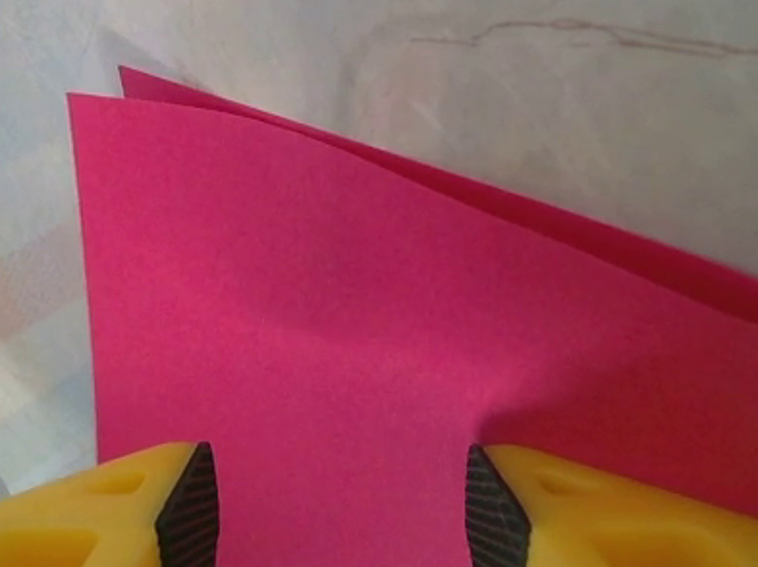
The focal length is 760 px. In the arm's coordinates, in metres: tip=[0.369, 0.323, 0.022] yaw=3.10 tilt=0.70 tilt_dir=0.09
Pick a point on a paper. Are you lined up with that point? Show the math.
Paper: at (326, 307)
Spot straight below the gripper: (389, 435)
Offset right in the picture ≈ -0.010 m
Offset up in the picture ≈ 0.016 m
Picture right, in the arm's axes = (cos(yaw), sin(yaw)) = (cos(3.10), sin(3.10)) = (-0.999, 0.042)
Picture up, in the arm's axes = (-sin(yaw), cos(yaw)) = (-0.042, -0.999)
Move = offset right × picture right + offset up × picture up = -0.010 × (-0.999, 0.042) + 0.016 × (-0.042, -0.999) = (0.009, -0.016) m
Target = tip + move = (0.369, 0.323) + (0.009, -0.016) = (0.378, 0.307) m
Length of the move = √(0.009² + (-0.016)²) = 0.018 m
Lined up (within 0.02 m)? 0.018 < 0.02, so yes
